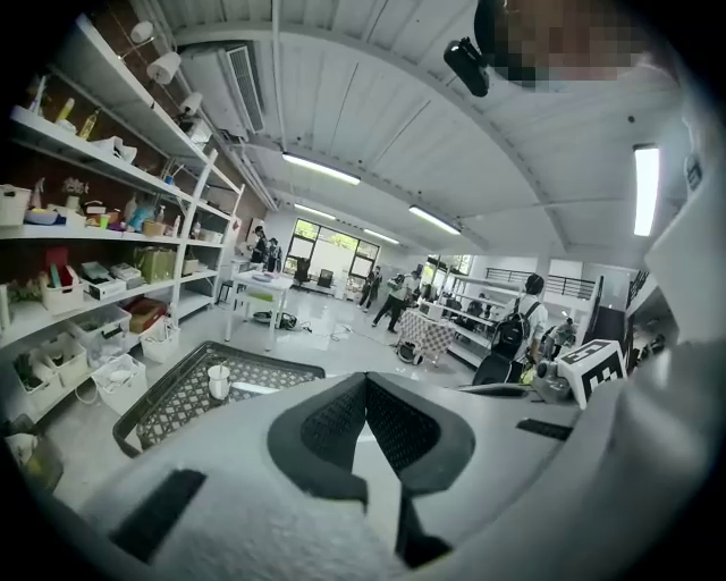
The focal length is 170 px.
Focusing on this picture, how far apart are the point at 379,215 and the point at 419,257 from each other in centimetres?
190.8

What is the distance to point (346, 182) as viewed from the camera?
324.7cm

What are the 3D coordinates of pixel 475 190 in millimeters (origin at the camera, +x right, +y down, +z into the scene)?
(1763, -1540, 2172)

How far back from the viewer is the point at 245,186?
3258mm

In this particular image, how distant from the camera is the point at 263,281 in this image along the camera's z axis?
1789 millimetres

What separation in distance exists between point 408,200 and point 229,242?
3.281 metres

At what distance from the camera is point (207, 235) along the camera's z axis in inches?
68.27

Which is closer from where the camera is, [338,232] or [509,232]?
[509,232]

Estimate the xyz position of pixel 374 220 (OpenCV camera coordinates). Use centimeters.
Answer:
(35.3, -197.8, 477.8)

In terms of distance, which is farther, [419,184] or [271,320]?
[419,184]

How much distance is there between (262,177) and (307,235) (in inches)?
82.90

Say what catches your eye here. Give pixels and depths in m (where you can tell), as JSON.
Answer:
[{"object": "table", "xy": [158, 397]}, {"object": "cup", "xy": [219, 381], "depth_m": 0.397}, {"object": "hall", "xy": [340, 322], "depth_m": 3.828}]

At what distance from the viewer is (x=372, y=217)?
15.544 ft

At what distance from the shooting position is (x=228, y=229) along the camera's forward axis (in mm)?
2198

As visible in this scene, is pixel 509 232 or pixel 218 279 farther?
pixel 509 232

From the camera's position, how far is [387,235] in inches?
201.34

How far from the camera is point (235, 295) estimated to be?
167.3 centimetres

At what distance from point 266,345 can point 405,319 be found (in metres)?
2.439
